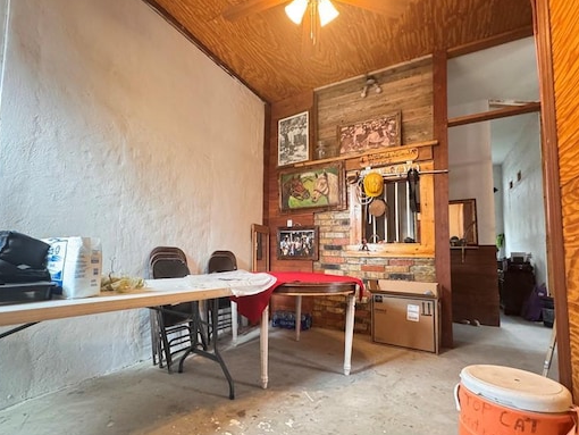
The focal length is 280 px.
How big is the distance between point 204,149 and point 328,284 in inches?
89.4

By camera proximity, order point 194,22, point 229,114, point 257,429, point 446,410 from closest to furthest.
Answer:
point 257,429, point 446,410, point 194,22, point 229,114

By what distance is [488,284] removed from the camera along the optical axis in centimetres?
462

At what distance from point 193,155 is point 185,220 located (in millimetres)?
782

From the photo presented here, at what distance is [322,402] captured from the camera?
182cm

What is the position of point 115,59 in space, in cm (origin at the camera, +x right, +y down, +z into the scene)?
(-155, -138, 241)

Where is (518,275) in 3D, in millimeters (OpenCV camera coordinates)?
(4134, 1082, 5443)

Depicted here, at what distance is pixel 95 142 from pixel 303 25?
240cm

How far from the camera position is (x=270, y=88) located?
4.41 metres

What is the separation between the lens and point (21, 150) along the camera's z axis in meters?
1.73

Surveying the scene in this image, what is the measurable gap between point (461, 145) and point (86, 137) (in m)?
5.25

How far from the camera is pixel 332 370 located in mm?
2355

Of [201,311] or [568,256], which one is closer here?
[568,256]

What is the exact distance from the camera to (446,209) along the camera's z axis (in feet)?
11.3

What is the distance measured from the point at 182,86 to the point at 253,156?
1.49 meters

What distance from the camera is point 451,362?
272 cm

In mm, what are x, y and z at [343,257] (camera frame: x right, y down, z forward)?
(726, 569, 3974)

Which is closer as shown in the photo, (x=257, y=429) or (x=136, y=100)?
(x=257, y=429)

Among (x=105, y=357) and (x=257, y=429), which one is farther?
(x=105, y=357)

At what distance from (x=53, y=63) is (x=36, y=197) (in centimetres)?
101

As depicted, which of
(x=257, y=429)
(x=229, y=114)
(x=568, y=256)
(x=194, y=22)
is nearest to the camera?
(x=568, y=256)

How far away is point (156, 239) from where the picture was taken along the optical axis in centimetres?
267

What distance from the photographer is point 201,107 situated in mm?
3393
